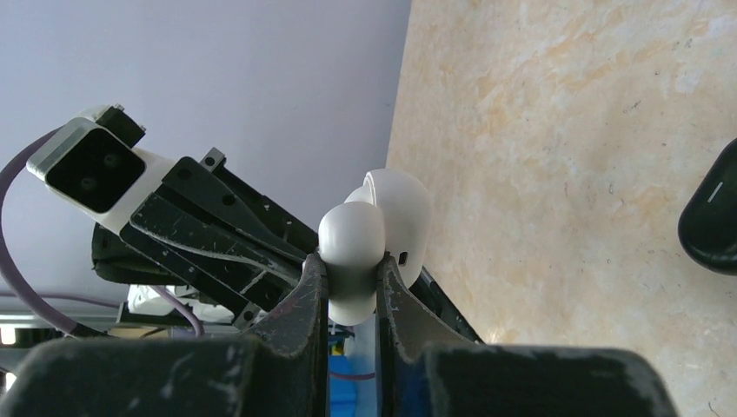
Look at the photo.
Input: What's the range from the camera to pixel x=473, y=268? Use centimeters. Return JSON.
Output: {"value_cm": 40}
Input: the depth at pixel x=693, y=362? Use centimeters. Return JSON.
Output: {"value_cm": 19}
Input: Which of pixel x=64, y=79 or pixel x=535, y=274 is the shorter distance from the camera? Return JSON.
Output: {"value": "pixel x=535, y=274"}
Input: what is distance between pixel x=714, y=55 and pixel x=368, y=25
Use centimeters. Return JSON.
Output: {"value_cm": 61}
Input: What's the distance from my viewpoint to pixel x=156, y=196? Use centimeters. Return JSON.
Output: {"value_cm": 21}
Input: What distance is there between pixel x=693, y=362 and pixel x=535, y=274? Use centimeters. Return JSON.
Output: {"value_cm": 12}
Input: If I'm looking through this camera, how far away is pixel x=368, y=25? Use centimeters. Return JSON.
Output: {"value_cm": 71}
